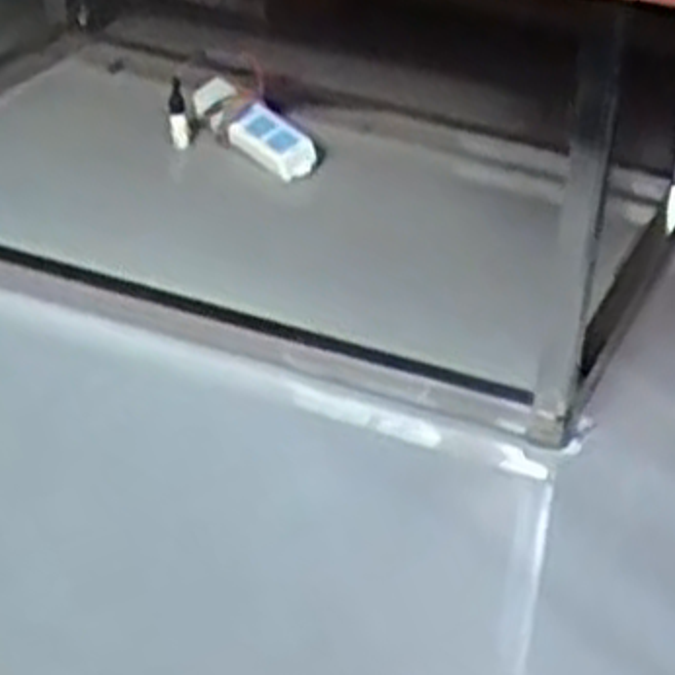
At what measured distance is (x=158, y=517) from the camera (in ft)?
4.429

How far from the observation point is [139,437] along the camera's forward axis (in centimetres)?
136.3

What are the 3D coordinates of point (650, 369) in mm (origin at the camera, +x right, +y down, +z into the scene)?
(310, 32, 1470)

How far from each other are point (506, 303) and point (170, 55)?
570 mm

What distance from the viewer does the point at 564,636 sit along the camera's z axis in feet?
4.538

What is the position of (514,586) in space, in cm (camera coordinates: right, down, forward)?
(16.3, 23.1, 137.7)

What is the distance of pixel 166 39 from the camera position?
1.916 metres

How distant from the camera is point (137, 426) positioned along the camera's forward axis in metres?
1.366

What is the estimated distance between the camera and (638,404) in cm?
143.6

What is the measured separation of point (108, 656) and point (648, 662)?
0.498 m

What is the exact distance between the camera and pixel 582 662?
4.521 feet

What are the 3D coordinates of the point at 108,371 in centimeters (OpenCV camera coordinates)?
(-20.5, 3.1, 138.4)

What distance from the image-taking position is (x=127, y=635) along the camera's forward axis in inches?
51.70

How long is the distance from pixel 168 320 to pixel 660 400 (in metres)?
0.478

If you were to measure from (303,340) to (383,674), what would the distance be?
1.031 feet

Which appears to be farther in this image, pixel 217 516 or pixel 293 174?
pixel 293 174

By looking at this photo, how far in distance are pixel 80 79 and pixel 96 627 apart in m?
0.842

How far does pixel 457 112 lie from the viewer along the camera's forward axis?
1902mm

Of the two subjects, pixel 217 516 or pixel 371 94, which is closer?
pixel 217 516

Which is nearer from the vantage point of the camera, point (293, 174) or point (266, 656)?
point (266, 656)

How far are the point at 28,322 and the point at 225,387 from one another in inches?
7.68
